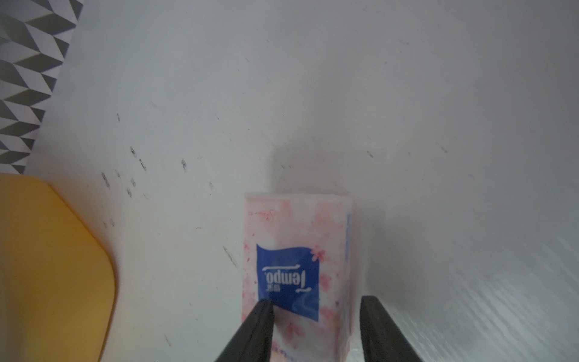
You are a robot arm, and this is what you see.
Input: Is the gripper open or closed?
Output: The gripper is open, with a gap between its two dark fingertips.
Input: State the lateral offset of the spot @ 297,238 with respect to the gripper tips. In millimeters, please. Digits only. Count left as positive.
Output: 5
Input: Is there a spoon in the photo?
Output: No, there isn't.
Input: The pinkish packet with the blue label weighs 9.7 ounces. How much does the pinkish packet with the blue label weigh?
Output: The packet weighs 9.7 ounces.
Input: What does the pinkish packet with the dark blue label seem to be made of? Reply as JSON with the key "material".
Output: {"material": "plastic"}
